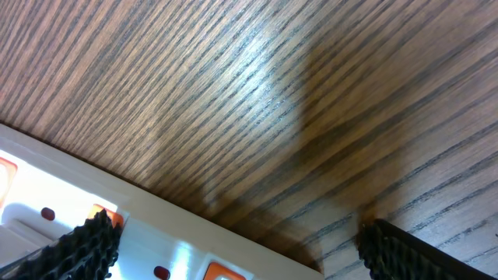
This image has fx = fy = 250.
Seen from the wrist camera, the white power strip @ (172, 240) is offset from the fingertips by 2.8 centimeters to the left.
